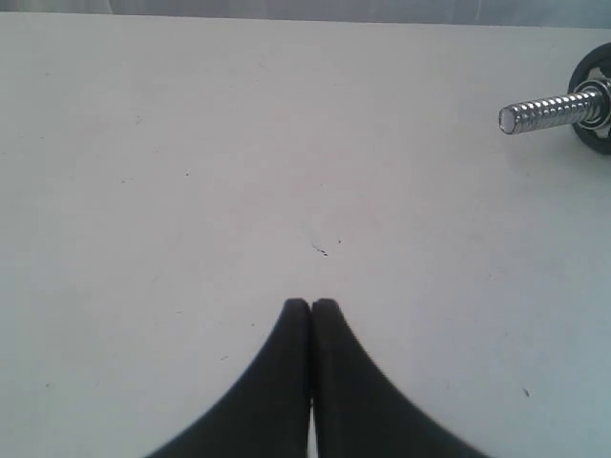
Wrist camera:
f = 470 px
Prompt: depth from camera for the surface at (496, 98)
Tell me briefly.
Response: Estimated at 50.4 cm.

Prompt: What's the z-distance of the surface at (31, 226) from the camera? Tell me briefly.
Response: 34.6 cm or so.

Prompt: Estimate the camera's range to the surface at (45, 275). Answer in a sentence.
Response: The camera is 30.8 cm from the surface at (45, 275).

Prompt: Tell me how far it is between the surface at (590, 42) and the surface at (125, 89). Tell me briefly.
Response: Just about 58.8 cm.

